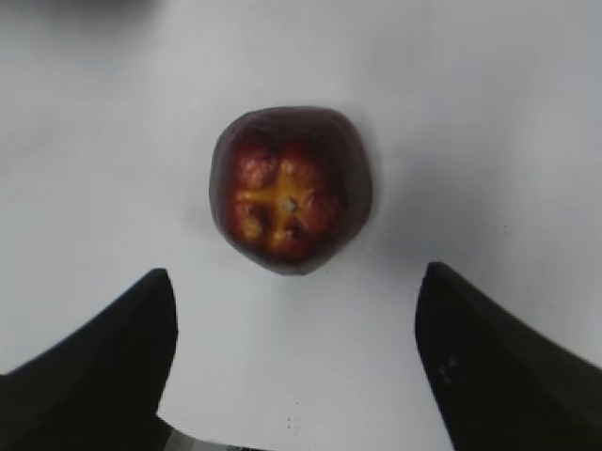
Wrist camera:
- distance from camera to the surface at (x=386, y=99)? Answer in a sentence.
- It's roughly 23 cm from the lens.
- camera to the surface at (x=588, y=220) distance pls
Tell me briefly.
- About 24 cm.
- Along the viewing direction, how far away is the surface at (x=428, y=187)? Tell me briefly.
- About 24 cm from the camera.
- what is distance of the surface at (x=477, y=259) to the camera
Answer in a sentence.
- I'd say 25 cm.
